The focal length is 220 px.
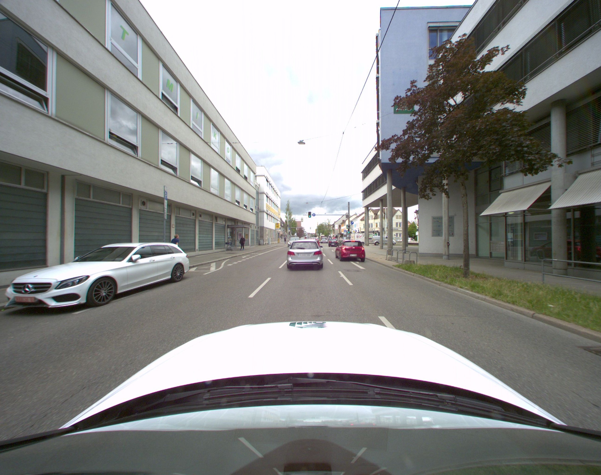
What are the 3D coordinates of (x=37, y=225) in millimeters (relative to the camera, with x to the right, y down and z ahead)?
(-9388, -380, 7893)

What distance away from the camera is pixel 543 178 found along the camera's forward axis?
10.3m

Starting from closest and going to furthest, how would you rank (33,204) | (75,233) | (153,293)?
(153,293) < (33,204) < (75,233)

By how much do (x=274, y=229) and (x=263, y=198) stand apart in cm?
1353

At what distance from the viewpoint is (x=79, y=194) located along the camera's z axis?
9.33m

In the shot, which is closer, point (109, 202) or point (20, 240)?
point (20, 240)

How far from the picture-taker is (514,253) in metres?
12.1

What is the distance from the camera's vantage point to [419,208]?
1978 cm

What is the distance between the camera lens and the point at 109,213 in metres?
10.7

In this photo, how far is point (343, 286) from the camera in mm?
7077

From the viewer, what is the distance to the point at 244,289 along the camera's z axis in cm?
683

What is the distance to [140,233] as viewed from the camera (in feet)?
41.8

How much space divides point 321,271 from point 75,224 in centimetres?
1038

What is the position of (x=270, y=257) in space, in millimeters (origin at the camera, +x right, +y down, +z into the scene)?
(-2687, 1694, 17864)

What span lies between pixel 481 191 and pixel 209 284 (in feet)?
69.4

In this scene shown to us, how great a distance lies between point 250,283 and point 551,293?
8201 millimetres

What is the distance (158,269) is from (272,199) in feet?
153

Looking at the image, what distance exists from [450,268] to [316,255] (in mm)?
5965

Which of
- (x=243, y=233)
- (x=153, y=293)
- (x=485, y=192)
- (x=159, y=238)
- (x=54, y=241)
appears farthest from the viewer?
(x=243, y=233)

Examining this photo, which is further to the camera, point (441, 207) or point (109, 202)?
point (441, 207)

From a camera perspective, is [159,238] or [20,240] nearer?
[20,240]

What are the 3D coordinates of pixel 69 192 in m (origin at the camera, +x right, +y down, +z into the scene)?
(-9.27, -1.69, 8.85)

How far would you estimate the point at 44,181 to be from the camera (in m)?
8.09
